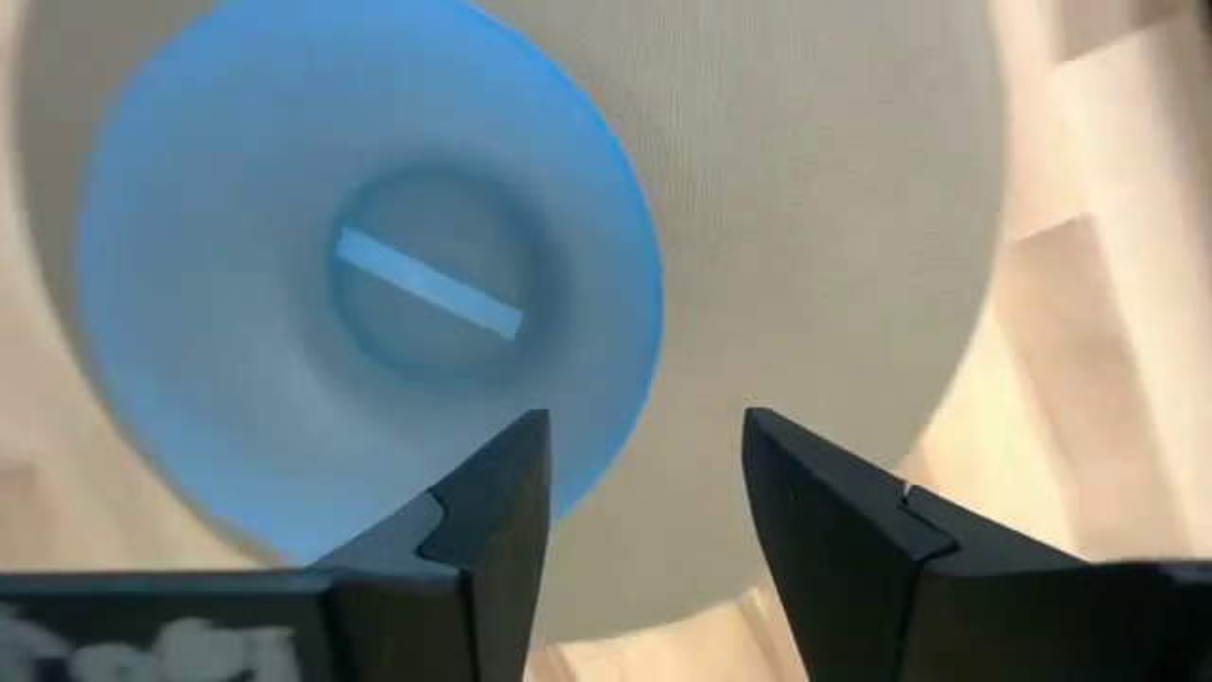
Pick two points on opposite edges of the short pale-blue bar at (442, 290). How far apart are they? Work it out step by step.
True size ≈ 7.7 cm
Edge pixels: (339, 239), (517, 328)
Size in the image = √((517 − 339)² + (328 − 239)²) = 199 px
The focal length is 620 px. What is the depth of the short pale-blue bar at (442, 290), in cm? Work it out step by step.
Distance = focal length × true size ÷ size in the image = 620 × 7.7 ÷ 199 = 24.0 cm
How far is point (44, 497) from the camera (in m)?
0.271
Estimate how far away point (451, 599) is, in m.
0.054
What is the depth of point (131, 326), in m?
0.188
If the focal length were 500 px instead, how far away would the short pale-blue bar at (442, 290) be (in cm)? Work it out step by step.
Distance = focal length × true size ÷ size in the image = 500 × 7.7 ÷ 199 = 19.3 cm
